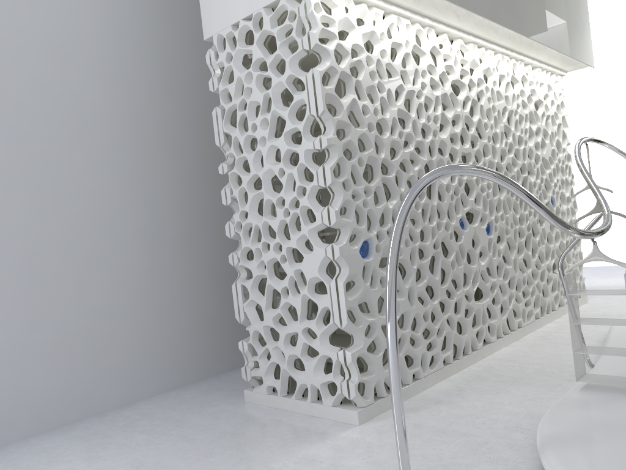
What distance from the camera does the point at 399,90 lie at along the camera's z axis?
14.9 ft

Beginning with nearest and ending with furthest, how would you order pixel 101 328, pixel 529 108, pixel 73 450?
1. pixel 73 450
2. pixel 101 328
3. pixel 529 108

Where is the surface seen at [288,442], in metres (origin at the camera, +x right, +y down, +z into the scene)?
(-0.16, 1.39, 3.63)

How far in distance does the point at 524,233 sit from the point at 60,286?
4.79 m

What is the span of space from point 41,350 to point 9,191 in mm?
1320

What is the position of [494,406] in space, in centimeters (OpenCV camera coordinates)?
(129, 122, 387)

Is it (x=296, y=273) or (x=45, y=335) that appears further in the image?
(x=45, y=335)

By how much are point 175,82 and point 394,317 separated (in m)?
3.92

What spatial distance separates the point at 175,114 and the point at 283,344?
2.74 m

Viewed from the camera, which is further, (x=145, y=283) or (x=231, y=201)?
(x=145, y=283)

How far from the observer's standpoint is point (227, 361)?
19.0ft

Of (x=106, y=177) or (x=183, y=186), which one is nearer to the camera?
(x=106, y=177)

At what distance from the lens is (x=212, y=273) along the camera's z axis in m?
5.74

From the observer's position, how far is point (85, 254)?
188 inches

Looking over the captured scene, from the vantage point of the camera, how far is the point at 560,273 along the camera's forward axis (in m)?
4.37

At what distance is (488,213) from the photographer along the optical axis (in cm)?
548

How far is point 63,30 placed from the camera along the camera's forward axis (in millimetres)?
4791

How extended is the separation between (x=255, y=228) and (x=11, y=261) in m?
1.96

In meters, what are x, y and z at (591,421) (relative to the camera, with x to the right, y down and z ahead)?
(1.57, 1.05, 3.05)

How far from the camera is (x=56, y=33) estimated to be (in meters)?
4.74

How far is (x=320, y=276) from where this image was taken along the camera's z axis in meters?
3.93

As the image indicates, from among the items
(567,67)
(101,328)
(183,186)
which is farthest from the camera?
(567,67)

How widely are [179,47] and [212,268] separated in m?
2.33
